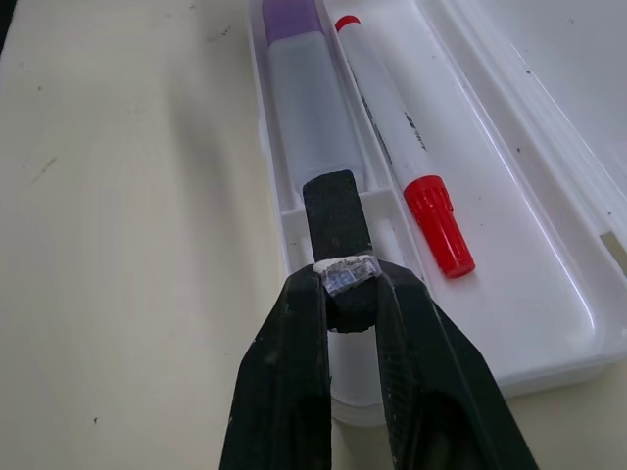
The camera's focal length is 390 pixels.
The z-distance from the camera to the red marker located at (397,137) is 14.6 cm.
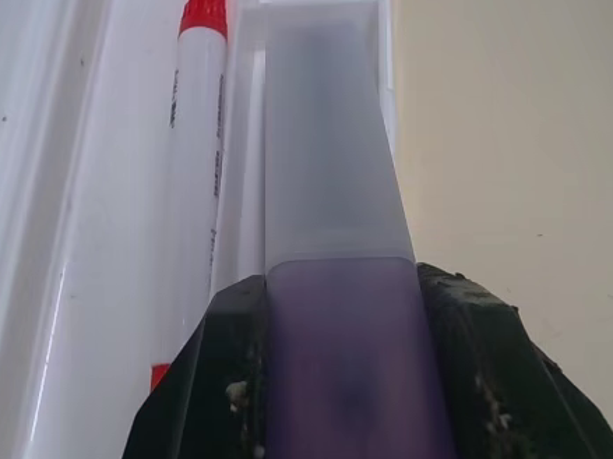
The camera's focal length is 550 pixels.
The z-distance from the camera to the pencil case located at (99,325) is 13.0 cm.
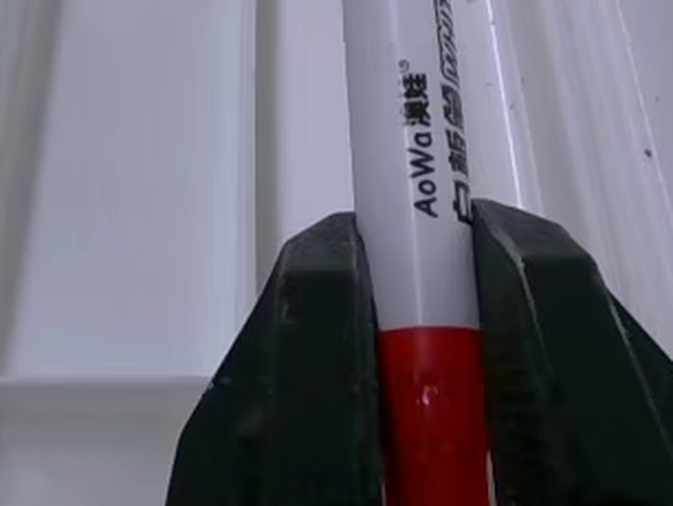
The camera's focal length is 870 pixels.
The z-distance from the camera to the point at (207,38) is 15.1 cm.
